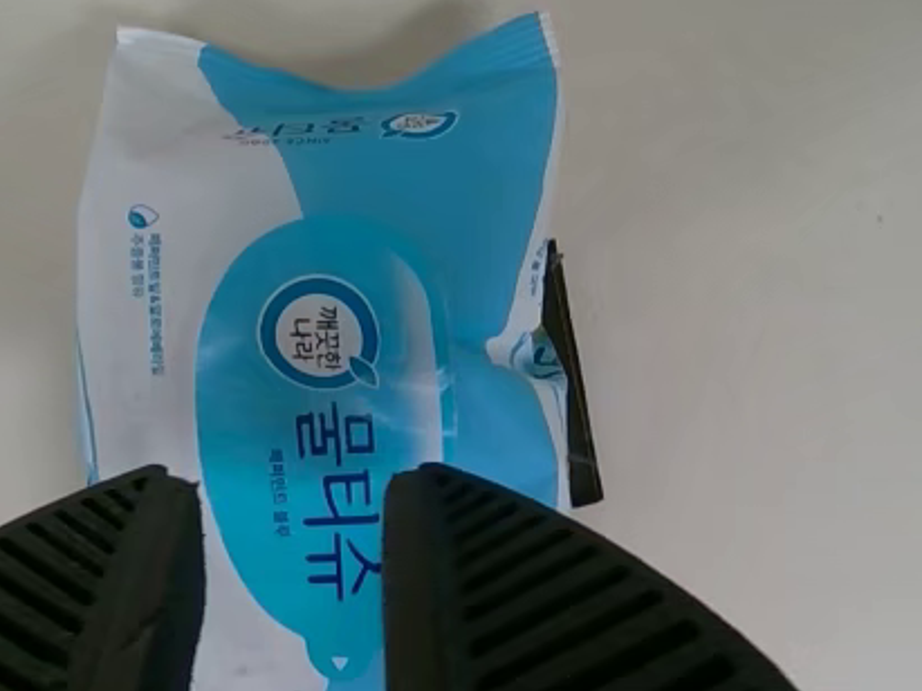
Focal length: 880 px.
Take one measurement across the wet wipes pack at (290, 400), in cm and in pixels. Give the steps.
Real span ≈ 8.2 cm
Endpoints: (79, 406), (568, 394)
Apparent span = sqrt((568 - 79)^2 + (406 - 394)^2) = 489 px
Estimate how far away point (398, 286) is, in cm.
13.2
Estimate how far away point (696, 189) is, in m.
0.182
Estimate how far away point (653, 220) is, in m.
0.183
